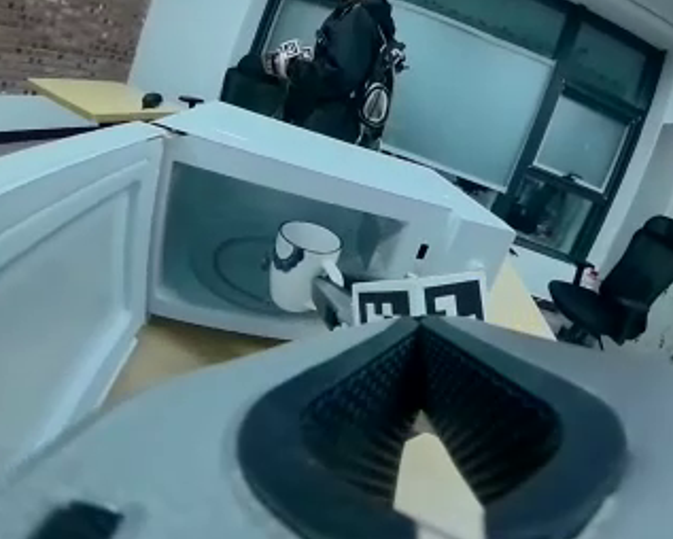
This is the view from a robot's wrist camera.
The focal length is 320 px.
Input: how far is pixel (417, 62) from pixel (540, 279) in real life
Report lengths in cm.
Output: 221.2 cm.
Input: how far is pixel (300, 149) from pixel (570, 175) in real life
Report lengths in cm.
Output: 285.1 cm.
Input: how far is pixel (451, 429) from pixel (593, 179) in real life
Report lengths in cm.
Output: 317.1 cm.
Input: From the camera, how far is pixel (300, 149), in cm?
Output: 40.5 cm.
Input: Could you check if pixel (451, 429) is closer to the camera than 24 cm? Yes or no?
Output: Yes.
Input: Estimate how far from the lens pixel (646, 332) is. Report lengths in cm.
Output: 194.6 cm.
